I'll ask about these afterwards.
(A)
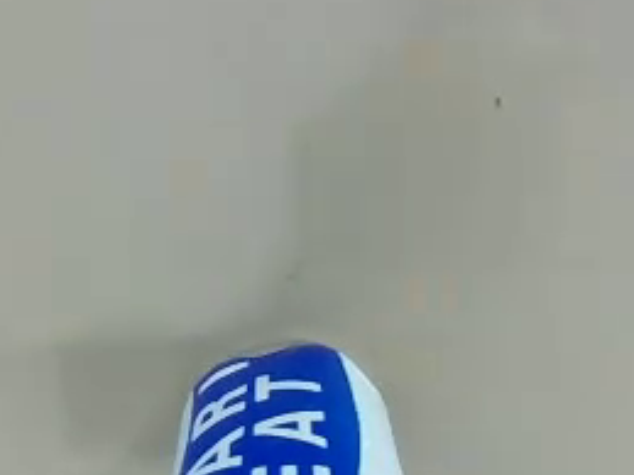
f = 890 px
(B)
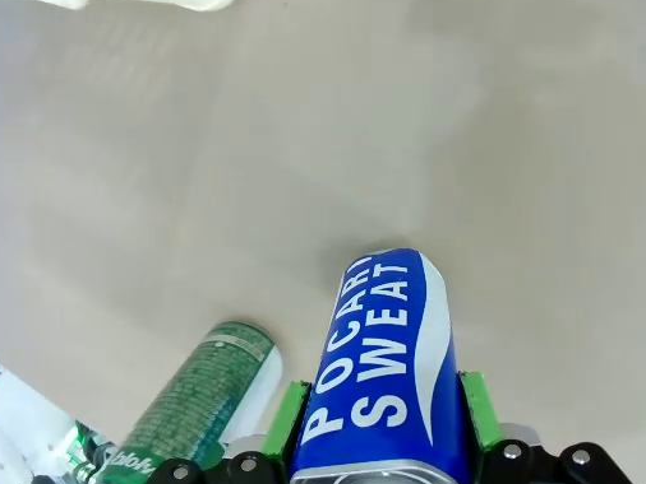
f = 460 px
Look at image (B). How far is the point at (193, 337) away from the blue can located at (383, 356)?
6.7 inches or so.
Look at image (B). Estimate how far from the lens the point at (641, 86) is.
5.8 inches, roughly.
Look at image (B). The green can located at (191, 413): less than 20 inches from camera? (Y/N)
Y
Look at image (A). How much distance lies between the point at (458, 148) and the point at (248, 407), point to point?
I get 3.1 inches.
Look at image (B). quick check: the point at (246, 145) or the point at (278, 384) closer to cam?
The point at (246, 145), by the look of it.
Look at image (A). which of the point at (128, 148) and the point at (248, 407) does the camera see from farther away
The point at (128, 148) is further away.
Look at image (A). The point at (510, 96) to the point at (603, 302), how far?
About 2.1 inches, straight-line.
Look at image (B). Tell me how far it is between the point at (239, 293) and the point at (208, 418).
Around 2.7 inches, point to point.
